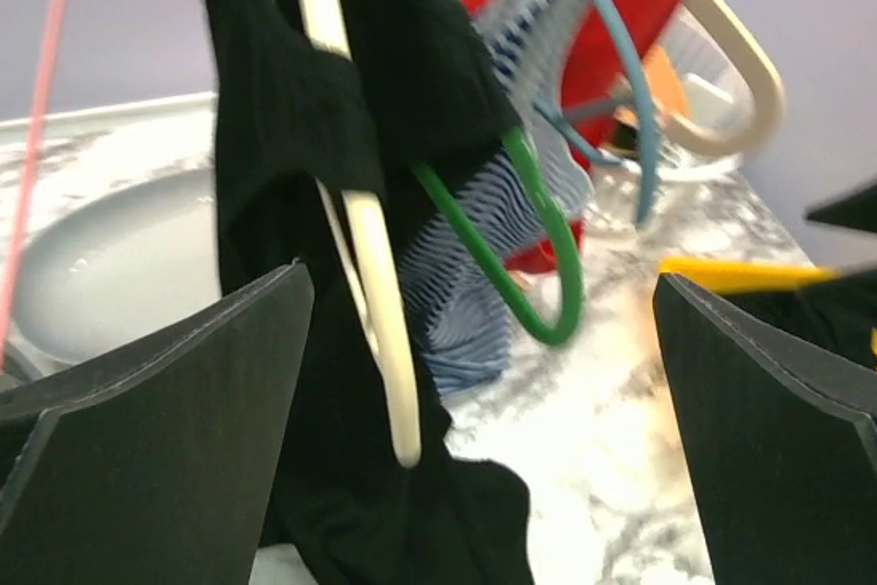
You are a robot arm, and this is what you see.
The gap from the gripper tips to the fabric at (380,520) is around 0.41 m.
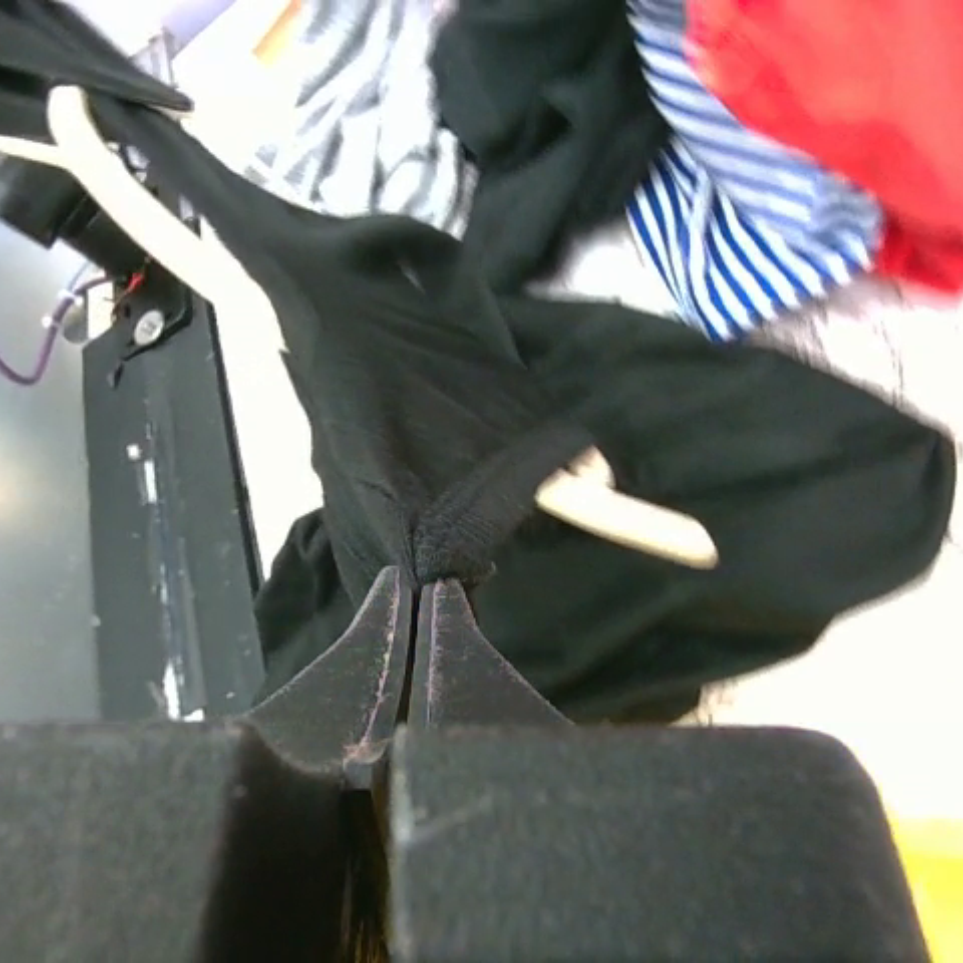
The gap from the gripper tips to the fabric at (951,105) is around 0.19 m.
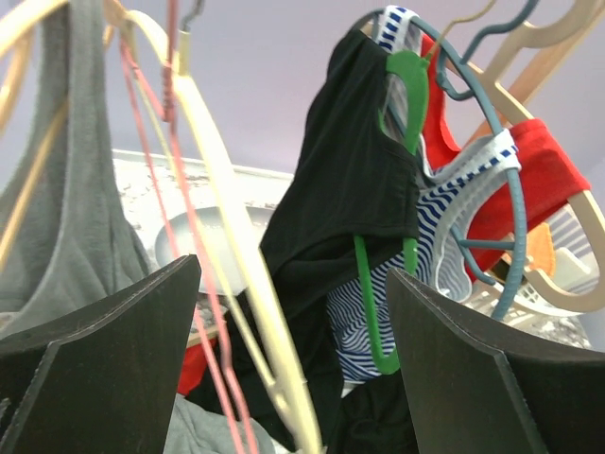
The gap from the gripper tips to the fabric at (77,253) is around 0.23 m.
